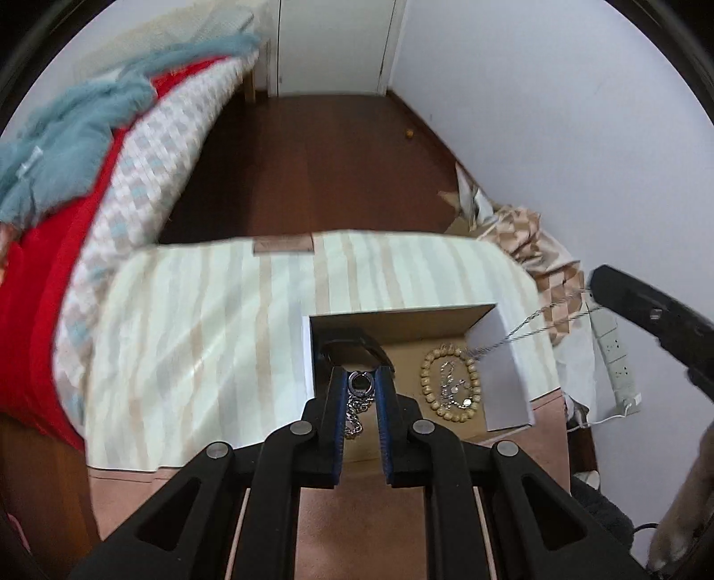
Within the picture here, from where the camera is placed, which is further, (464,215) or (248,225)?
(248,225)

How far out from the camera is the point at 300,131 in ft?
4.239

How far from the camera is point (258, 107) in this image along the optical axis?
1.448 metres

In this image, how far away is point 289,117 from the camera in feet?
4.551

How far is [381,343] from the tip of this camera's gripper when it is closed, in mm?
145

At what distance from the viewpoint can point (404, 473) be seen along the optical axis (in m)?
0.066

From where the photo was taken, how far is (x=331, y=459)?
0.071 meters

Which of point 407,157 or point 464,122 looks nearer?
point 464,122

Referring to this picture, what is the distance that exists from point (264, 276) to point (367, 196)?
0.890 meters

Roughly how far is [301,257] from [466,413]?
9.90 inches

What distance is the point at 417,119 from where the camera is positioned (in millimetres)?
1475

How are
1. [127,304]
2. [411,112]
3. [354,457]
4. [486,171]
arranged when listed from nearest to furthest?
[354,457] < [127,304] < [486,171] < [411,112]

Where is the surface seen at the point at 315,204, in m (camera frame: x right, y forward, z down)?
(-0.170, 1.006, -0.383)

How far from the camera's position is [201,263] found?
0.293m

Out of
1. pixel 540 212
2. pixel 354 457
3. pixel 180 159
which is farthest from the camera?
pixel 540 212

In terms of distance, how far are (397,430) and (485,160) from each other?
128.1 centimetres

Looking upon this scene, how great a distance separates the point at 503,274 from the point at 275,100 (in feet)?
6.677

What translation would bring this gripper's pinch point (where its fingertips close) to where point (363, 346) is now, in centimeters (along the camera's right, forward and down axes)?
(0.4, 9.1, 0.1)

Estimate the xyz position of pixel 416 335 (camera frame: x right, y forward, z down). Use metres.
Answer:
(0.058, 0.271, 0.033)

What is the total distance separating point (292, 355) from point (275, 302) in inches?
2.40

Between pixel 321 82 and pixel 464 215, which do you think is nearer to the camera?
pixel 464 215

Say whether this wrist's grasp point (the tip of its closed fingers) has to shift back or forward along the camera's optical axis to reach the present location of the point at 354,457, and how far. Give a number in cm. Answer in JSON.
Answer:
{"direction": "forward", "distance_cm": 9.1}

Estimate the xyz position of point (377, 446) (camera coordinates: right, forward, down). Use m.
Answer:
(0.017, 0.229, 0.133)

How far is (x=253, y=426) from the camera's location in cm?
21.8

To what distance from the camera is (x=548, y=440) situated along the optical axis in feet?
0.799

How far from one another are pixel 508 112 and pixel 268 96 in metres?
1.736

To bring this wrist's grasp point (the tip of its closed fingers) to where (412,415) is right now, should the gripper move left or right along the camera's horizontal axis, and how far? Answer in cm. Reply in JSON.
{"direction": "right", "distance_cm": 1.9}
